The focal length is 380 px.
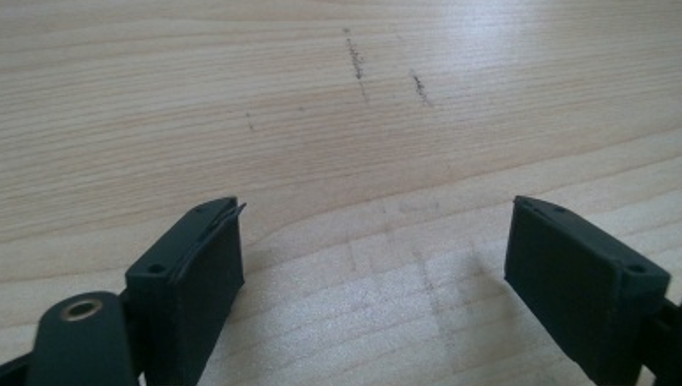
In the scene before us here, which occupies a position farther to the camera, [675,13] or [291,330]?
[675,13]

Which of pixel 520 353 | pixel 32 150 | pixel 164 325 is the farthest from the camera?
pixel 32 150

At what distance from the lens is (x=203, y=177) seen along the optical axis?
0.404 ft

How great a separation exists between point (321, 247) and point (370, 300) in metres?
0.02

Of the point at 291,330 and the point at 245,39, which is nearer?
the point at 291,330

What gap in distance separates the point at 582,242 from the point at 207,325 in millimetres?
72

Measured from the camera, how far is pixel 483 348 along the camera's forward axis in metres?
0.10

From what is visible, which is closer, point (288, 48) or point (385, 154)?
point (385, 154)

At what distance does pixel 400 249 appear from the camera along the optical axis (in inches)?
4.40

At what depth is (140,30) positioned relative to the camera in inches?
6.24

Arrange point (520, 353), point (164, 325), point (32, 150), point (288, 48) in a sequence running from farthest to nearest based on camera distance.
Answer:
point (288, 48) > point (32, 150) > point (520, 353) > point (164, 325)

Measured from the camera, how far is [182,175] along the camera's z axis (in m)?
0.12

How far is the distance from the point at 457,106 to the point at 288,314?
0.307 feet

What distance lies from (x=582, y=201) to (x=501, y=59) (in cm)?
6.6

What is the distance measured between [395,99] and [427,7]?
0.06m

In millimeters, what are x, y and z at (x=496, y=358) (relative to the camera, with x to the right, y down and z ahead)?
(40, 42, 97)

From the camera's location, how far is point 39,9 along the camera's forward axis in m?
0.17

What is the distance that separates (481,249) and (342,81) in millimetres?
79

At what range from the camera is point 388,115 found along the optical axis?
0.450 feet

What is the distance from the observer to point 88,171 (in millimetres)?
124

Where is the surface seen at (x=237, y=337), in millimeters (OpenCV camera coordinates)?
(-27, 38, 99)

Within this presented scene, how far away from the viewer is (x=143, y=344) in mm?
63

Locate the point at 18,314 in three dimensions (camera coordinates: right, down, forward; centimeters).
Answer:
(-8.7, 3.3, 10.1)
